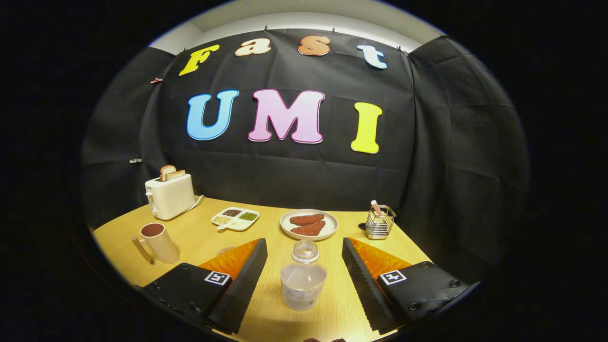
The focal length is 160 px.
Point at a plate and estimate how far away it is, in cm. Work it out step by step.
Location: (296, 213)
Edge pixels: (279, 221), (337, 227)
Apparent size = sqrt((337 - 279)^2 + (227 - 221)^2) = 58 px
True size: about 20.0 cm
Depth = focal length * true size / apparent size = 160 * 20.0 / 58 = 55.2 cm
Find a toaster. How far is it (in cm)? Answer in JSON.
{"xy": [178, 195], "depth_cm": 44.2}
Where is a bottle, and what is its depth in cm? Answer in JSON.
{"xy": [302, 272], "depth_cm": 14.6}
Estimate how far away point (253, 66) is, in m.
0.617
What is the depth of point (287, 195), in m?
0.730
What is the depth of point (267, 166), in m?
0.702
